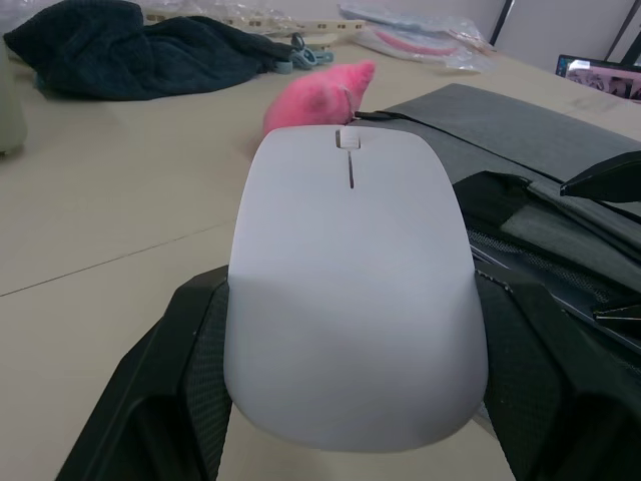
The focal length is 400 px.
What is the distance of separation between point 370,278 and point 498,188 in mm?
173

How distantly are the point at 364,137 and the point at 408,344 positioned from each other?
0.222ft

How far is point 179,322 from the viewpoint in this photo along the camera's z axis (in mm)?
67

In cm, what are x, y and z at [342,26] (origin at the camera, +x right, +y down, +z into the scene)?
(3.8, -34.5, 62.7)

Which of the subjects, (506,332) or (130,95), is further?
(130,95)

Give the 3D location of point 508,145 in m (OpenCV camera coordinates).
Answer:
(0.139, -0.069, 0.283)

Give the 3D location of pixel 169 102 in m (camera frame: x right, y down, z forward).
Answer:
(-0.145, -0.134, 0.380)

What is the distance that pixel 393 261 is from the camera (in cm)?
8.3

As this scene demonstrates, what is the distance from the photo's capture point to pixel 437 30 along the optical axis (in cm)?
72.5

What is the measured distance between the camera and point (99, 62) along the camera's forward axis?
0.356 meters

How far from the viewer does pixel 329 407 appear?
0.240 feet

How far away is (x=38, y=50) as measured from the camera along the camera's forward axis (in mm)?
345

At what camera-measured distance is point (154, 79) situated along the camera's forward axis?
0.383 meters

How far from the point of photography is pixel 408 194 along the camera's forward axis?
98 mm

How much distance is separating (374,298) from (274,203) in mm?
33

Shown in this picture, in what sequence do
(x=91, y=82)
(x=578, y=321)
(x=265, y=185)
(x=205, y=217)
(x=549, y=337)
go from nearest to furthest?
(x=549, y=337)
(x=265, y=185)
(x=578, y=321)
(x=205, y=217)
(x=91, y=82)

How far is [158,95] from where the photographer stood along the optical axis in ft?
1.259

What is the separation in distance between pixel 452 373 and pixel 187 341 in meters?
0.049

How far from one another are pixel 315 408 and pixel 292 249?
3.2 cm

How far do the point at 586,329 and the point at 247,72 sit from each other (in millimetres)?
422

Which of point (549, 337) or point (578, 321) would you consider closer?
point (549, 337)

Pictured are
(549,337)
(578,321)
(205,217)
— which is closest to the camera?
(549,337)

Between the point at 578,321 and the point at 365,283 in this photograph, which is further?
the point at 578,321
